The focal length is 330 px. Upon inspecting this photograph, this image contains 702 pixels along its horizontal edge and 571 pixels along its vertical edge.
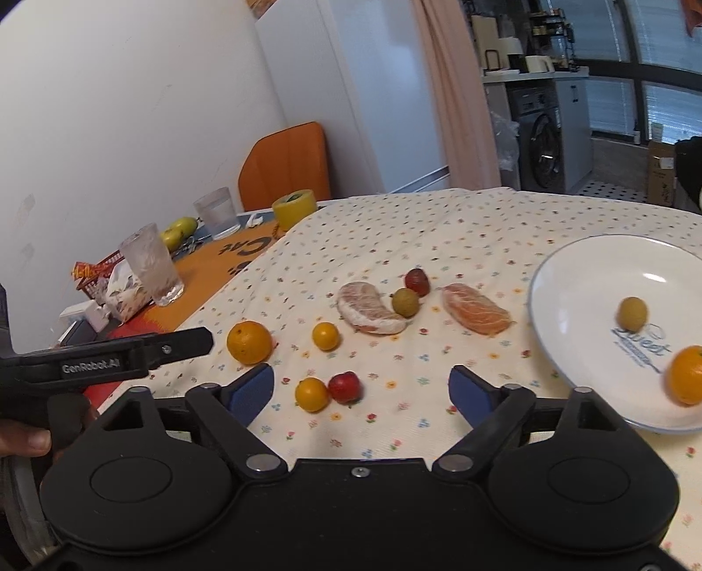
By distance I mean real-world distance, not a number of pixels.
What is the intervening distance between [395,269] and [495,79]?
139.5 centimetres

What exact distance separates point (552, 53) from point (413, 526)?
299.3cm

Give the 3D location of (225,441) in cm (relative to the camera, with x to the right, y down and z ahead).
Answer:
(-2.9, 3.3, 6.1)

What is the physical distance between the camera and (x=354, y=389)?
0.23 m

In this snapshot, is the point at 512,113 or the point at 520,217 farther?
the point at 512,113

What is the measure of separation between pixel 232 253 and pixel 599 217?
1.984ft

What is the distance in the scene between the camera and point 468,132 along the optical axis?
3.583ft

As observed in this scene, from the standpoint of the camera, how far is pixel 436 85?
39.06 inches

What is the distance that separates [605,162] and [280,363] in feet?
9.26

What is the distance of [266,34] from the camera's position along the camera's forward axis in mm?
992

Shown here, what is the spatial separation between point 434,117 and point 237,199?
86.9 cm

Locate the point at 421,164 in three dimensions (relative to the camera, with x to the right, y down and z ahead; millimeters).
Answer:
(218, -455, 1105)

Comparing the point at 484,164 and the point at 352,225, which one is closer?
the point at 352,225

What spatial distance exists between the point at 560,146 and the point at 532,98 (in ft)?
1.50

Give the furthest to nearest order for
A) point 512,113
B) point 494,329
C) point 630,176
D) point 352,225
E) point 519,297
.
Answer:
point 630,176, point 512,113, point 352,225, point 519,297, point 494,329

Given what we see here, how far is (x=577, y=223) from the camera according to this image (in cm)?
34.3

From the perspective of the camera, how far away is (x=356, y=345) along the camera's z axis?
0.28 metres

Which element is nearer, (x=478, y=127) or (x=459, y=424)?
(x=459, y=424)

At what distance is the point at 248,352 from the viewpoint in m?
0.28

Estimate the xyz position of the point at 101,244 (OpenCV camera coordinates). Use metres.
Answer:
(-1.012, -0.179, 0.968)

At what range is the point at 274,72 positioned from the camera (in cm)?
111.2

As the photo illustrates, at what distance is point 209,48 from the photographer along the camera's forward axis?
0.97 meters

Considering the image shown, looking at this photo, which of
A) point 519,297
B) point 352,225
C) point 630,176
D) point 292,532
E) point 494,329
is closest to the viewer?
point 292,532
